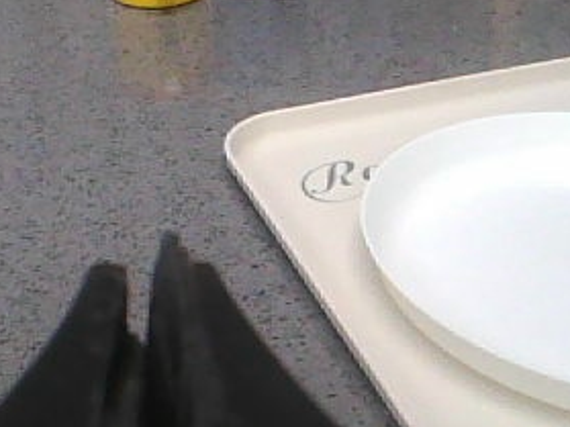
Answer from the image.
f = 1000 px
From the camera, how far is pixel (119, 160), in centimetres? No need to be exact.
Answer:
Close to 48 cm.
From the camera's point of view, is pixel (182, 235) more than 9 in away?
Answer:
yes
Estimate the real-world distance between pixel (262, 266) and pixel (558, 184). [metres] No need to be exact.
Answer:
That's roughly 0.14 m.
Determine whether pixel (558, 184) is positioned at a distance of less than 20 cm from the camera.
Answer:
no
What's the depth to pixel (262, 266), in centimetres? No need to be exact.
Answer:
Around 41 cm.
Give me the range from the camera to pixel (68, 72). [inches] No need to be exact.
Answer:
About 22 in from the camera.
